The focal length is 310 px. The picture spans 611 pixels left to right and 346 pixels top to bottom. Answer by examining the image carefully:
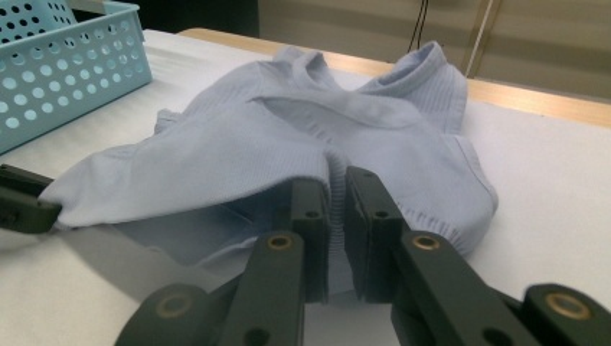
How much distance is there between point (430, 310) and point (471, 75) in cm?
147.7

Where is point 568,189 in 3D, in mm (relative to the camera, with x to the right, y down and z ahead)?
(196, 13, 231)

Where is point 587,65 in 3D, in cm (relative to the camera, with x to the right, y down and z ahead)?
(99.4, -37.7, 109.7)

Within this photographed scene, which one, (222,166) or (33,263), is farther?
(33,263)

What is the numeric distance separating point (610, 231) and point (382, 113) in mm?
166

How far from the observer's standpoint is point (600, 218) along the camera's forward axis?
20.9cm

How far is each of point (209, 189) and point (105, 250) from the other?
121 mm

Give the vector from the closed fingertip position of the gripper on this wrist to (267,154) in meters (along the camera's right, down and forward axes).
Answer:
(-0.025, -0.014, 0.021)

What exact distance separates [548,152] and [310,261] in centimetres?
28.0

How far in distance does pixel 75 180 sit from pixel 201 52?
310 mm

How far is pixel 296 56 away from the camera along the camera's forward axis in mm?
305

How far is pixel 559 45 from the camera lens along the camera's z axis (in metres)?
1.10

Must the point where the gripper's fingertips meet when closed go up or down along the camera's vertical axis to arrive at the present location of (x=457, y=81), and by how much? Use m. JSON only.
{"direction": "up", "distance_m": 0.088}

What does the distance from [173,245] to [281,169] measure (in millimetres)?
95

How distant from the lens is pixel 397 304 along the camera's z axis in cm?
7.6

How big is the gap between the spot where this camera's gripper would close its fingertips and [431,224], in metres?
0.08

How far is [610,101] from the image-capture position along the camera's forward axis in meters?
1.13

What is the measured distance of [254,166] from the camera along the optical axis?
0.13 meters

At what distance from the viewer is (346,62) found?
18.37 inches

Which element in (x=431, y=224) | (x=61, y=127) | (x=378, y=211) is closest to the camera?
(x=378, y=211)

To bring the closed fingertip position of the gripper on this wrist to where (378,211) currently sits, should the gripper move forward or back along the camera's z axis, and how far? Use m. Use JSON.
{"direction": "back", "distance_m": 0.034}

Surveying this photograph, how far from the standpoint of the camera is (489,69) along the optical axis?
125.5cm

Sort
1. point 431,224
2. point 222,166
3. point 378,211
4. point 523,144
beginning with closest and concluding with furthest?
point 378,211 → point 222,166 → point 431,224 → point 523,144

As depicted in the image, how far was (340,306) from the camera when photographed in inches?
6.63

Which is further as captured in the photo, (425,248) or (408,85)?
(408,85)

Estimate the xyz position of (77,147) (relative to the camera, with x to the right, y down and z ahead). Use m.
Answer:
(-0.208, -0.023, 0.284)

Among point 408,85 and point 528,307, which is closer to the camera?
point 528,307
